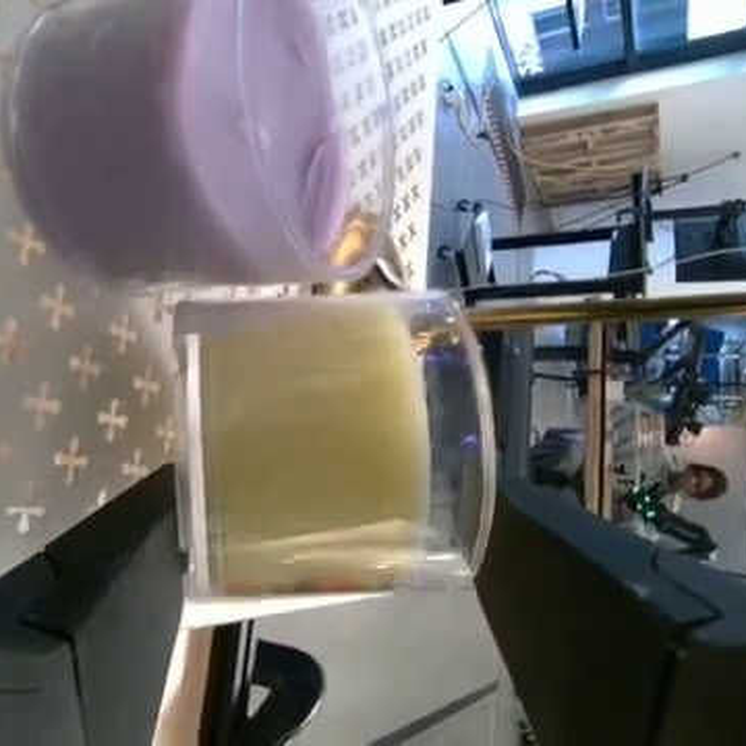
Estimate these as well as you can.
### Set the gripper width for the yellow candle jar at x=336, y=452: how wide is it in centimetres? Answer in JSON.
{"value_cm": 4.4}

### Give an estimate of the distance between the yellow candle jar at x=336, y=452 and the purple candle jar at x=199, y=141. Answer in centimetres. Answer in JSON.
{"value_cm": 4.6}

### How far is the yellow candle jar at x=336, y=452 from me, looking through this camera in centimetres? Answer in JSON.
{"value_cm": 9.2}

### What's the depth of the purple candle jar at x=199, y=141 in this frame in centimetres? Answer in JSON.
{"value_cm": 8.9}

